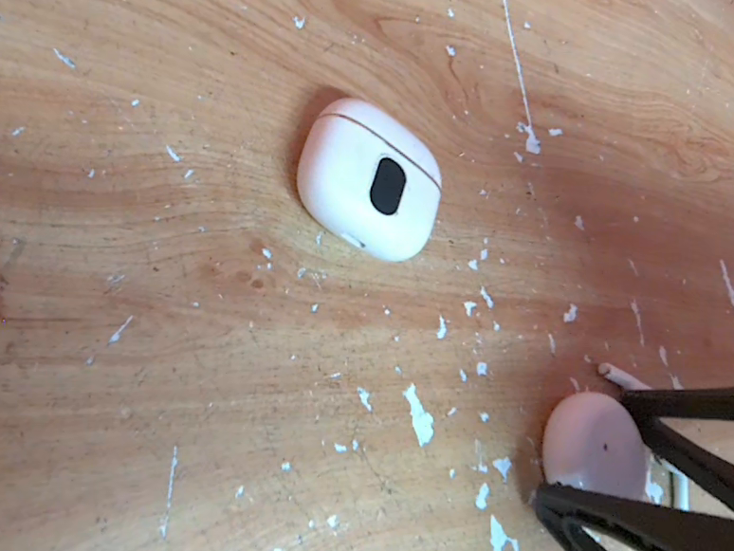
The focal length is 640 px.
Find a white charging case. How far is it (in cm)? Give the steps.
Location: (372, 185)
Edges: (306, 140), (434, 219)
Size in the image = sqrt((434 - 306)**2 + (219 - 140)**2) = 150 px
Physical size ~ 5.2 cm
Distance = focal length * physical size / size in the image = 640 * 5.2 / 150 = 22.2 cm
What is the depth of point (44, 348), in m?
0.168
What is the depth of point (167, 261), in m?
0.192
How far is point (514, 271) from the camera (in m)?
0.276
